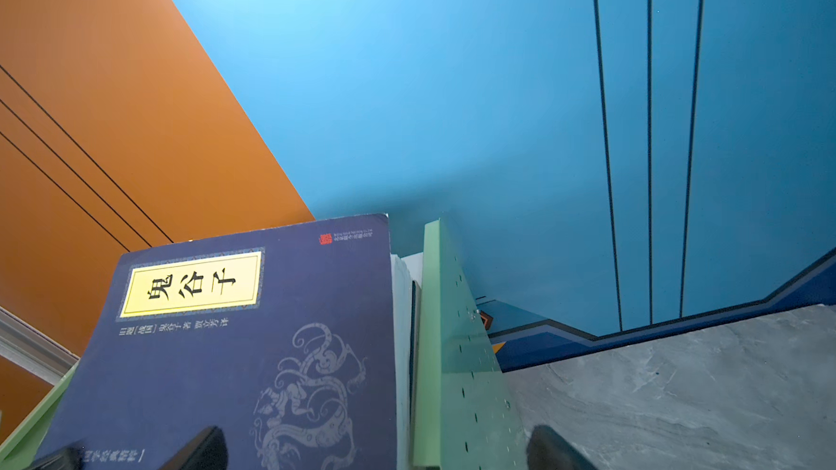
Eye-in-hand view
Question: Which side should the gripper move toward to increase its distance from the yellow label?
Answer: Right

Question: What direction should the gripper shift laterally to get closer to the navy book?
Answer: Left

Question: Would the gripper's fingertips be short of the yellow label after a 200 millimeters push forward?
Answer: No

